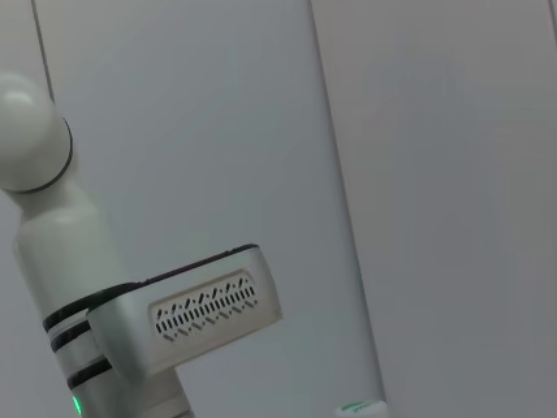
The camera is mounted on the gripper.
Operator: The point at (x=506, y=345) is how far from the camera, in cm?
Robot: 77.5 centimeters, roughly.
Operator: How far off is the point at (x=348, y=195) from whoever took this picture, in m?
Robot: 1.009 meters or so.
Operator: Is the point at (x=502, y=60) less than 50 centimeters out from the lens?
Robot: No.
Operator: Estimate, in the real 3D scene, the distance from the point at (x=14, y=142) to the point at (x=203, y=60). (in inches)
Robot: 22.6 inches
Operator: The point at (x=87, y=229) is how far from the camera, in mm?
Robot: Around 427 millimeters.
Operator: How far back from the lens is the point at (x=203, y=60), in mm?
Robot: I'd say 954 millimeters.
